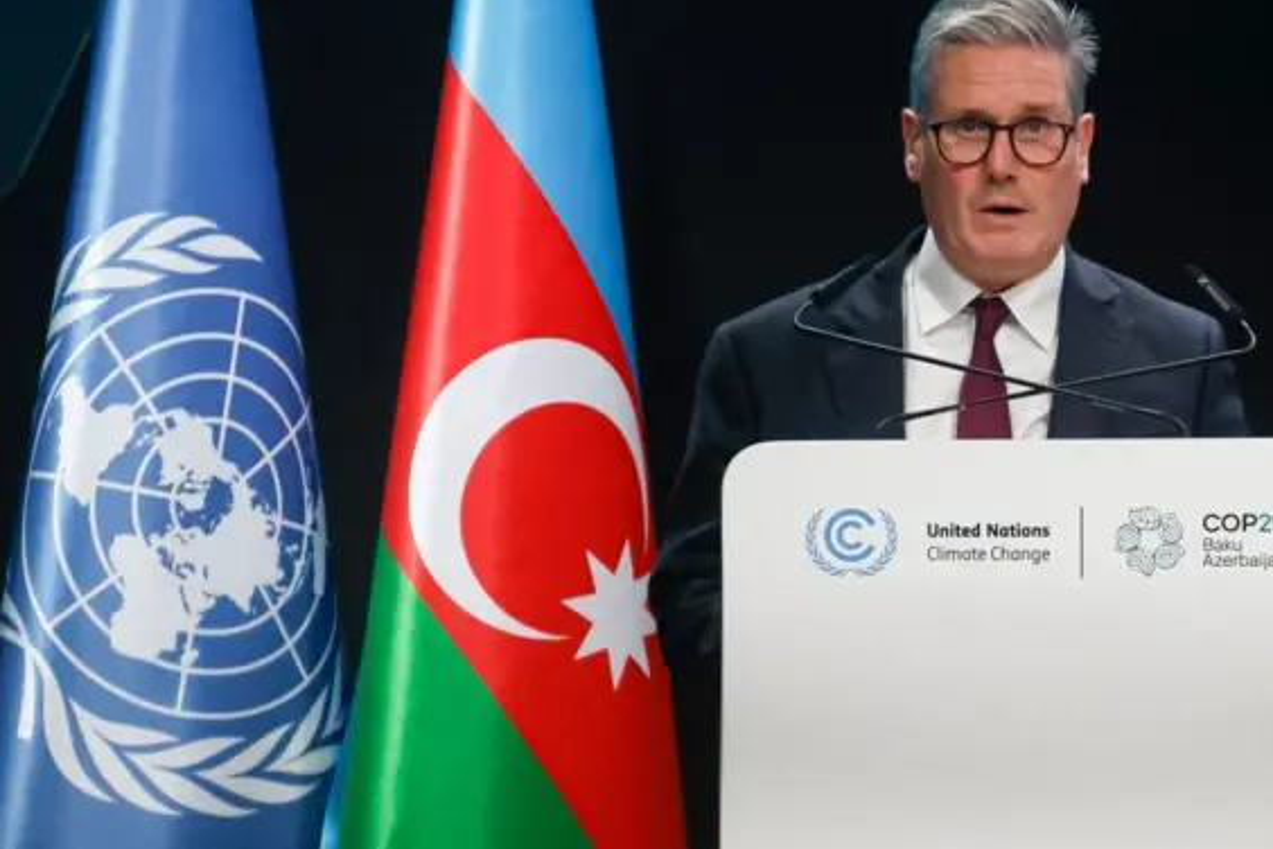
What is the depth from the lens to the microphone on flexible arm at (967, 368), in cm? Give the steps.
Opposite edges: (791, 322), (1191, 430)
Real size parallel to the image plane ~ 39.4 cm
Size in the image = sqrt((1191 - 791)**2 + (430 - 322)**2) = 414 px
Focal length ~ 7720 px
Depth = focal length * real size / size in the image = 7720 * 39.4 / 414 = 734.7 cm
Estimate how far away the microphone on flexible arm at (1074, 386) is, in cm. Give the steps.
Opposite edges: (880, 427), (1256, 333)
Real size parallel to the image plane ~ 35.5 cm
Size in the image = sqrt((1256 - 880)**2 + (427 - 333)**2) = 388 px
Depth = focal length * real size / size in the image = 7720 * 35.5 / 388 = 706.3 cm
